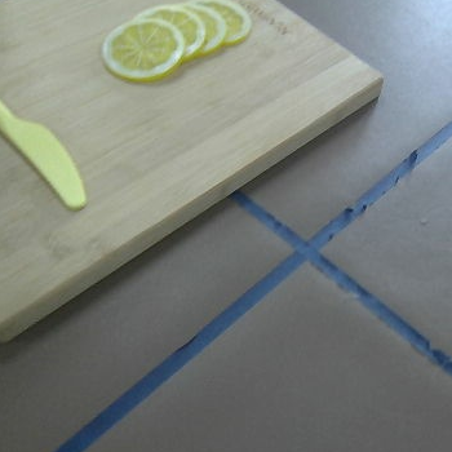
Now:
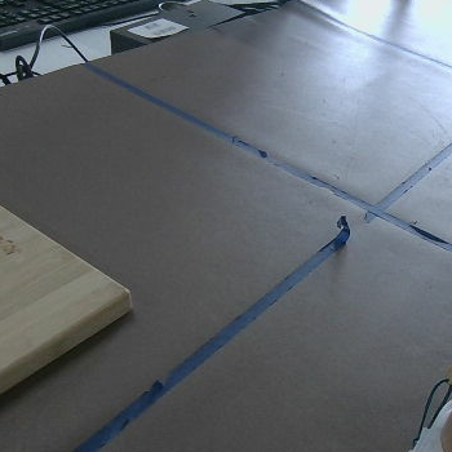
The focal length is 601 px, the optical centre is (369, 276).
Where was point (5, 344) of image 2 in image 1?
[305, 106]
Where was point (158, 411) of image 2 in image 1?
[417, 174]
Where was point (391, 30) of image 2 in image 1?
out of view
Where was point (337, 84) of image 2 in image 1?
out of view
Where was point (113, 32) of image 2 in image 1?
out of view
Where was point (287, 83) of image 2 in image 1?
out of view
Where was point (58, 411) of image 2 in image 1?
[346, 164]
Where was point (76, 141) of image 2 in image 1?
out of view
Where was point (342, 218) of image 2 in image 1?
out of view
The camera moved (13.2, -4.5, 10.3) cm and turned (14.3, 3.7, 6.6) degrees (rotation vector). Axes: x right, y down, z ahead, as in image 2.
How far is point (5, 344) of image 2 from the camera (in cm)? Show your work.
Match in image 1: (305, 106)
Lens distortion: small
Without the rotation = (305, 106) rotated by (-14.3, -3.7, -6.6) degrees = (258, 270)
Disparity in x = 258 - 5 = 253 px
Pixels from centre = 258 - 369 = -111 px
Depth = (focal length * move right - pixels from centre * move ahead) / disparity = (601 * 13.2 - (-111) * 10.3) / 253 = (7933.2 - (-1143.3)) / 253 = 9076.5 / 253 = 35.9 cm
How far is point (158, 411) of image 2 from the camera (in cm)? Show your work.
Match in image 1: (417, 174)
Lens distortion: small
Without the rotation = (417, 174) rotated by (-14.3, -3.7, -6.6) degrees = (374, 322)
Disparity in x = 374 - 158 = 216 px
Pixels from centre = 374 - 369 = 5 px
Depth = (focal length * move right - pixels from centre * move ahead) / disparity = (601 * 13.2 - 5 * 10.3) / 216 = (7933.2 - 51.5) / 216 = 7881.7 / 216 = 36.5 cm
